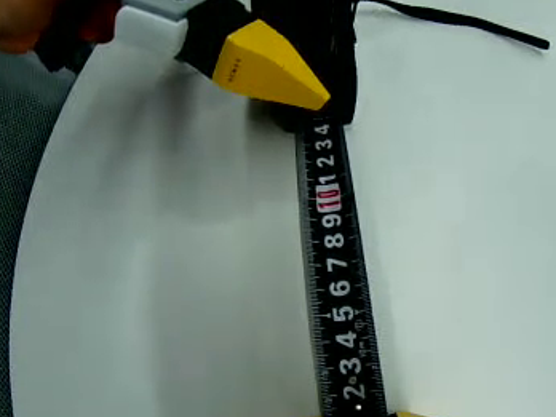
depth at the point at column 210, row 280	154 mm.
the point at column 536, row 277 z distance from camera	111 mm.
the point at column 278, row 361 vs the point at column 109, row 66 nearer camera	The point at column 278, row 361.
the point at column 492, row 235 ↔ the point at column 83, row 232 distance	233 mm.
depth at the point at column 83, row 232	196 mm.
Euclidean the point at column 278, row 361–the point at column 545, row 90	215 mm.
